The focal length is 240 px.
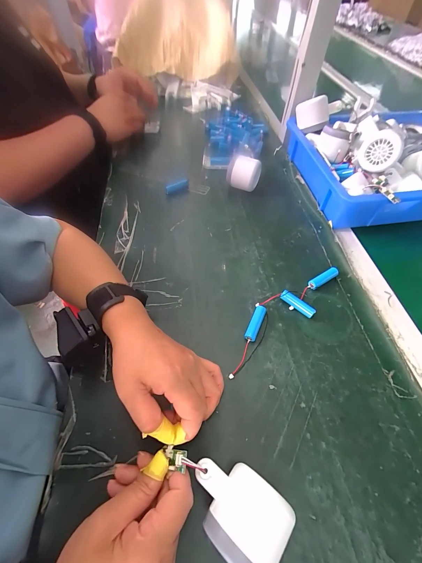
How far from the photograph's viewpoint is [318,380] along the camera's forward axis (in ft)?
0.949

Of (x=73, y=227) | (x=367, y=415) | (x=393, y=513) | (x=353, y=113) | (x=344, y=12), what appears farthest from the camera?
(x=344, y=12)

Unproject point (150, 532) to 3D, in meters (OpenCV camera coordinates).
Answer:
(-0.043, 0.177, 0.170)

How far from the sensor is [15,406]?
0.744 ft

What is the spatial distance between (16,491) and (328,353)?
349 millimetres

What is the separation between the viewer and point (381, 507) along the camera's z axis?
226 millimetres

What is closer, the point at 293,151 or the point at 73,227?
the point at 73,227

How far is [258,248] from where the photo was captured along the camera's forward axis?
0.407 m

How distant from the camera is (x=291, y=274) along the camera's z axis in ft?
1.236

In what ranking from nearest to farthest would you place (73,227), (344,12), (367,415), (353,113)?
(367,415) → (73,227) → (353,113) → (344,12)

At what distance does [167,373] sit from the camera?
0.697 feet

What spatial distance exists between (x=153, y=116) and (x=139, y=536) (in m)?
0.815

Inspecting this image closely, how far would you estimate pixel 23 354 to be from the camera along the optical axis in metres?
0.252

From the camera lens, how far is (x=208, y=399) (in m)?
0.246

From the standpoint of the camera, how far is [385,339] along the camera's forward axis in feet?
1.030

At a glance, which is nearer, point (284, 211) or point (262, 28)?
point (284, 211)

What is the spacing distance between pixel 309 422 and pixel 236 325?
135 millimetres

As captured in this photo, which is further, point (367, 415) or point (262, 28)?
point (262, 28)

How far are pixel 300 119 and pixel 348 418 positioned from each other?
0.547 metres

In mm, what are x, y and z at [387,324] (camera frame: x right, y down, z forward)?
(238, 58, 326)

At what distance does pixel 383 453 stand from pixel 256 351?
16.0cm

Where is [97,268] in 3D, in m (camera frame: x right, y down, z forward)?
(-0.142, -0.016, 0.303)

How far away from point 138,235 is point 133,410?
0.944 ft
